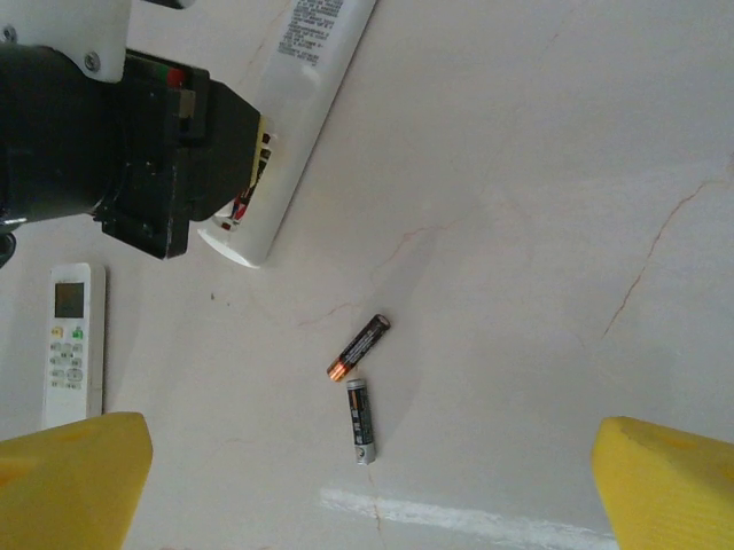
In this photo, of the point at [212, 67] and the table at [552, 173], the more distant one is the point at [212, 67].
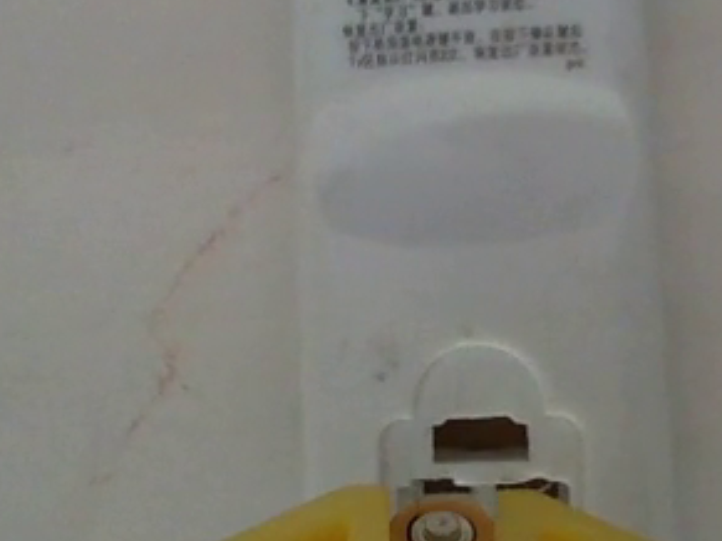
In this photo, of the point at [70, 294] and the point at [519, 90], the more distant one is the point at [70, 294].
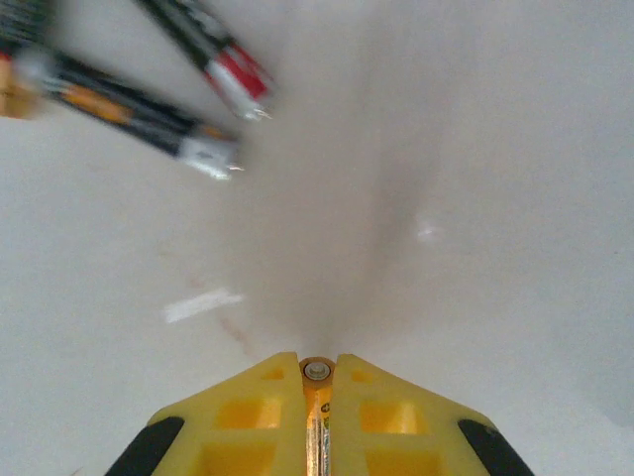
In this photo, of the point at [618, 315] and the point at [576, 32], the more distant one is the point at [618, 315].
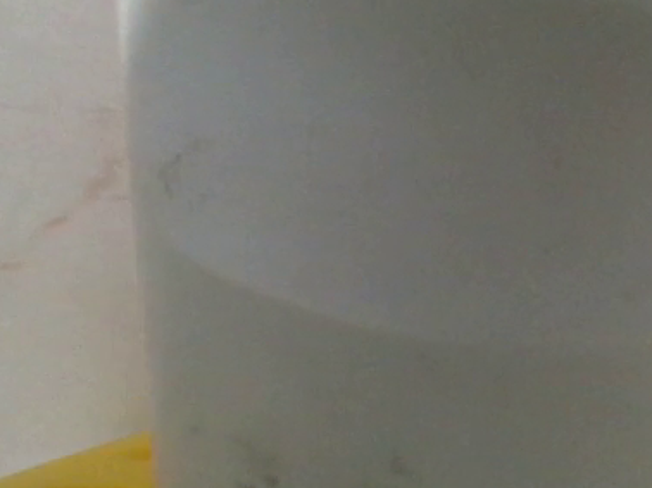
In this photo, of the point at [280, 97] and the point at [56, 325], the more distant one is the point at [56, 325].
